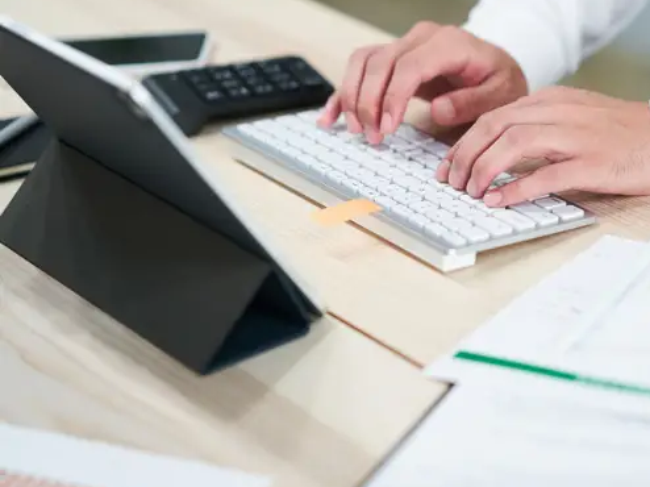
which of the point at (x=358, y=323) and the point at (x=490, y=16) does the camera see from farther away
point at (x=490, y=16)
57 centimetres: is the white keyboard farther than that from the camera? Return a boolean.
true
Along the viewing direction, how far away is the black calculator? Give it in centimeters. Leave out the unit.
124.2
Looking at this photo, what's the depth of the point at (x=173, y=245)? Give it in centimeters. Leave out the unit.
97.0
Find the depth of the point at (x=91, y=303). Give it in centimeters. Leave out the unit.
98.9
